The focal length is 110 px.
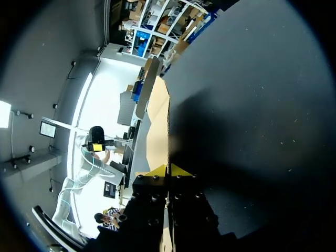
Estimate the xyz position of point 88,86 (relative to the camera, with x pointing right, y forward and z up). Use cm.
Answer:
(-243.7, 249.9, 119.5)

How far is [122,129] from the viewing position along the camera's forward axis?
303.9 cm

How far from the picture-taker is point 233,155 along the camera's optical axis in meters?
0.103

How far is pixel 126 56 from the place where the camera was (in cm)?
290.7

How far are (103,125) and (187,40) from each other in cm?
309.6

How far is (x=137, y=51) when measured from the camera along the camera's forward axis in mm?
2817

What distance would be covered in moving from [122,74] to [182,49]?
7.395 ft

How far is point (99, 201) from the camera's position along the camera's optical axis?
2.466 meters

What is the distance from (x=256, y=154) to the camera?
77 millimetres

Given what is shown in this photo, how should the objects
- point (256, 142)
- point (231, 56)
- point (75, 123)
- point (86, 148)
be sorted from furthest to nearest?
point (75, 123), point (86, 148), point (231, 56), point (256, 142)

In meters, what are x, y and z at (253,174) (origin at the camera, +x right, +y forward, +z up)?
(0.078, 0.073, -0.044)

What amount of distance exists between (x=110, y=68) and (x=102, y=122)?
182.1 cm

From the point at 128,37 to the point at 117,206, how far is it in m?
5.249

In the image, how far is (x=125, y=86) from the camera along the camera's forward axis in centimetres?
315.2

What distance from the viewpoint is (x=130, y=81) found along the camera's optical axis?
320.4 centimetres

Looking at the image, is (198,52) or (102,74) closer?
(198,52)

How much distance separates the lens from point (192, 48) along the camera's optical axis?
0.902 ft

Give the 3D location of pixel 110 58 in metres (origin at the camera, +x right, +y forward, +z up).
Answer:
(-1.892, 2.735, 2.197)

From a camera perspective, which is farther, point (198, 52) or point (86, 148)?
point (86, 148)

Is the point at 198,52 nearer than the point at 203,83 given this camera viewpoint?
No

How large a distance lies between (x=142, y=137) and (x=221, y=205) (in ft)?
1.983

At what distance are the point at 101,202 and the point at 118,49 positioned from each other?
5.176 metres

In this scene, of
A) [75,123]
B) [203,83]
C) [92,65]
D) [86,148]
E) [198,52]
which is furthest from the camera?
[92,65]
